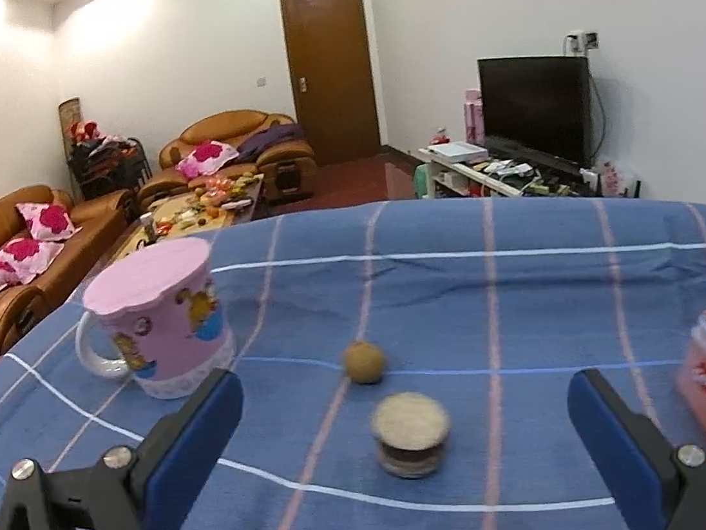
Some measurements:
For someone standing behind the camera and facing the same way, is the pink mug seen at (158, 323) to their left or right of the small brown fruit seen at (364, 363)? left
Suppose the small brown fruit seen at (364, 363) is rotated so it points at the pink mug seen at (158, 323). Does it then point right or left in the camera's view? left
